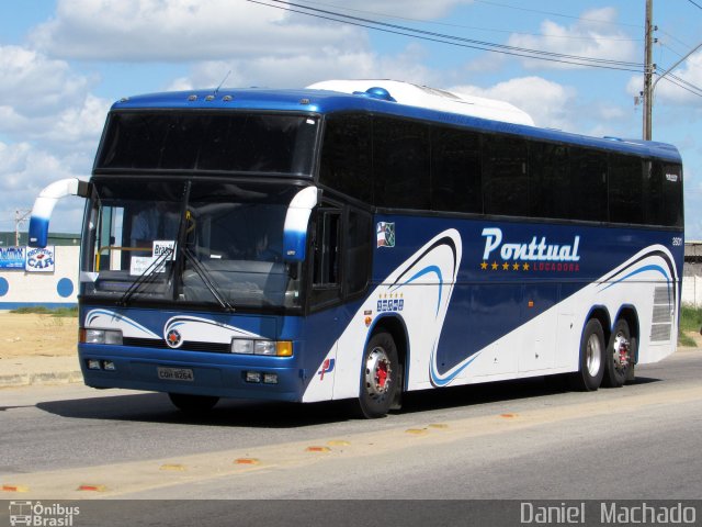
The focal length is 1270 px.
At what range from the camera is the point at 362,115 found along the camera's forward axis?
14711 millimetres

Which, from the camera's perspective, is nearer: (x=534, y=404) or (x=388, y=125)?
(x=388, y=125)

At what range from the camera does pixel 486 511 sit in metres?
9.28

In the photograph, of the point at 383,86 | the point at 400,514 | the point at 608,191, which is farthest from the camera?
the point at 608,191

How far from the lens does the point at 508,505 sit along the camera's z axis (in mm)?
9516

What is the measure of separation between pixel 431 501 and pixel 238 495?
4.78 feet

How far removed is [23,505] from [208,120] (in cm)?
624

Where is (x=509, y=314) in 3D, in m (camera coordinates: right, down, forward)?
(2.25, 0.72, 17.97)

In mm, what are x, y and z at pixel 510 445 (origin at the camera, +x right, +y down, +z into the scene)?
(1619, 1841, 12859)

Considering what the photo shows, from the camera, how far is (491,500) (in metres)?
9.73

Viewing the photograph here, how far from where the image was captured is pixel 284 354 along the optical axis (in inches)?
524

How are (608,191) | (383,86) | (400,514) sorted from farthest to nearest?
(608,191)
(383,86)
(400,514)

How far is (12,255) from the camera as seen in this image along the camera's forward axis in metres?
52.8

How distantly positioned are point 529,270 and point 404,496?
9.14 meters

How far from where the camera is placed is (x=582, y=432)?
46.4 ft

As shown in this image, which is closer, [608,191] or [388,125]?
[388,125]

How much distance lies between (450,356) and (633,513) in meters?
7.36

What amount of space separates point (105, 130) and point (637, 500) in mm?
7712

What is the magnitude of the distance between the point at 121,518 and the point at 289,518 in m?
1.14

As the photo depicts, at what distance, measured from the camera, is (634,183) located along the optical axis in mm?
21219

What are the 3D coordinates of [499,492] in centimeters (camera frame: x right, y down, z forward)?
(118, 182, 1007)

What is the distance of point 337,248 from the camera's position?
14109mm
